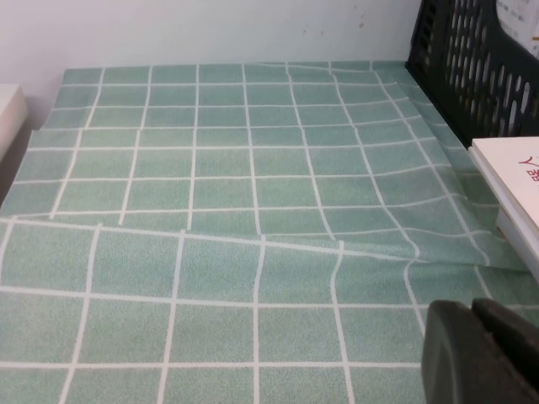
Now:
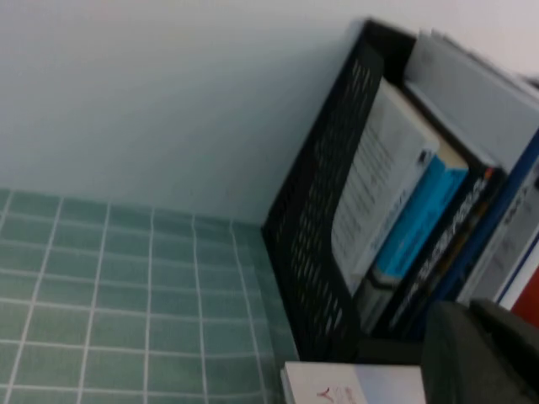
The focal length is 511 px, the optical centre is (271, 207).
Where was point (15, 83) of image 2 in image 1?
out of view
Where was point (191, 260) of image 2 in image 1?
[337, 101]
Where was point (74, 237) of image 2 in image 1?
[217, 96]
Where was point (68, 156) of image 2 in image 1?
[195, 18]
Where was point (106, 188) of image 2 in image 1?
[237, 49]
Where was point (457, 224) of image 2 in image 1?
out of view
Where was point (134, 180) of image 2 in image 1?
[262, 33]
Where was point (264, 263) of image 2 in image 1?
[417, 92]
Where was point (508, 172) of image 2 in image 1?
out of view
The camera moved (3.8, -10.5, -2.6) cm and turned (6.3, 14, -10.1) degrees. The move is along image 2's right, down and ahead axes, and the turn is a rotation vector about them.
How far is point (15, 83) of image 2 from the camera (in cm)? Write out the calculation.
In image 1: out of view, so can't triangulate
Depth by eye ≈ 48.8 cm
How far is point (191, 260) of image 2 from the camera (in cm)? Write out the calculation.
In image 1: (337, 101)
Lens distortion: small
With the camera's turn undone = (337, 101) rotated by (-6.3, -14, 10.1) degrees = (224, 161)
Disparity in y = 161 − 260 = -99 px
Pixels from centre = 161 − 207 = -46 px
Depth = (focal length × move down − pixels from centre × move ahead) / disparity = (511 × (-10.5) − (-46) × (-2.6)) / (-99) = (-5365.5 − 119.6) / (-99) = -5485.1 / (-99) = 55.4 cm
